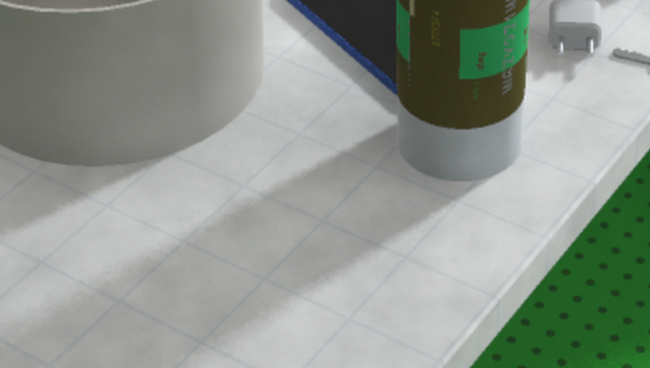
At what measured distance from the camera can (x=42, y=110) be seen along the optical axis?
1.011 meters

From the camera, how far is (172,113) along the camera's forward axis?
1022 mm

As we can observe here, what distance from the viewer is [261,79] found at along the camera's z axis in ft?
3.579

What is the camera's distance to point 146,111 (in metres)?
1.013

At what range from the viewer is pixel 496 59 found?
0.960 meters
